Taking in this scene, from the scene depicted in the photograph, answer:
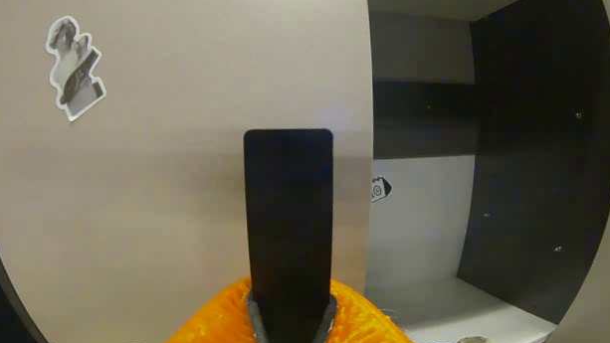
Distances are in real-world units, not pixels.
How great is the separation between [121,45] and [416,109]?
1.228 ft

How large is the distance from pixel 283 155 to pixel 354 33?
0.082 m

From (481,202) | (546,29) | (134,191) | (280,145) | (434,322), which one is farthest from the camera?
(481,202)

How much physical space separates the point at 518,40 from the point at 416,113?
18.2cm

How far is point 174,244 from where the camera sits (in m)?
0.155

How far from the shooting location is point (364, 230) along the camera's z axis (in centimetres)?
16.5

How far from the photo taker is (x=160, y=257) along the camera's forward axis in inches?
6.13

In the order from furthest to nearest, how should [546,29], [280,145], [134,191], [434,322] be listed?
1. [434,322]
2. [546,29]
3. [134,191]
4. [280,145]

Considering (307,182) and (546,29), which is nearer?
(307,182)

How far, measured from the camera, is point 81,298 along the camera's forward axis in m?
0.157

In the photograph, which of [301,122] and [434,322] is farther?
[434,322]

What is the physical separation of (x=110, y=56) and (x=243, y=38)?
71mm

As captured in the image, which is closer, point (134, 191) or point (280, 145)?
point (280, 145)

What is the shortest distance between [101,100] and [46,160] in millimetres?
56

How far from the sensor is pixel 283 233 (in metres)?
0.118

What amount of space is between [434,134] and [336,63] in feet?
1.054

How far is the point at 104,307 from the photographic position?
160 millimetres

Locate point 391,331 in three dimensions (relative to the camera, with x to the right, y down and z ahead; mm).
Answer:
(30, 65, 96)

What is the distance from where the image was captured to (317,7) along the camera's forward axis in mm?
136

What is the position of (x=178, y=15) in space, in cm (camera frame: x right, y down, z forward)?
(-6.3, -8.6, 13.0)

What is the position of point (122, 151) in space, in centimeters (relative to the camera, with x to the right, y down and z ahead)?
(-9.2, -0.9, 14.2)

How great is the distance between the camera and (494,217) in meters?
0.369

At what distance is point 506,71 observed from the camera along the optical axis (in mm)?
317
